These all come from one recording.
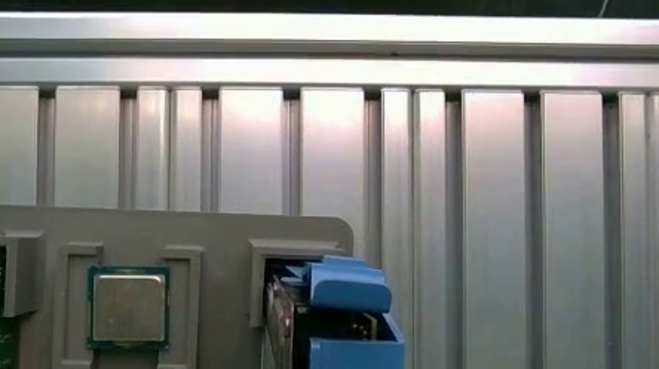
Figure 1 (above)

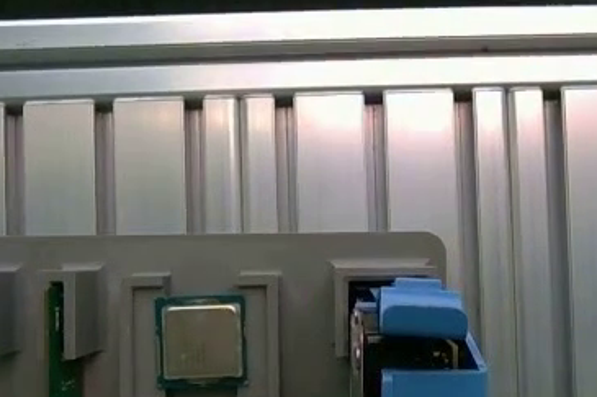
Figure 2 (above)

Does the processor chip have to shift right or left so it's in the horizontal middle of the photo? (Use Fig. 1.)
right

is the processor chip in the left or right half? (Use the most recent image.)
left

